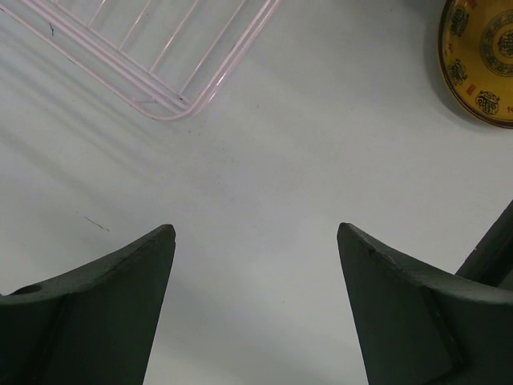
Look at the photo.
the round yellow dark-rimmed plate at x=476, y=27 L/R of the gripper - right
remaining stroke from the gripper tips to the round yellow dark-rimmed plate - 20 centimetres
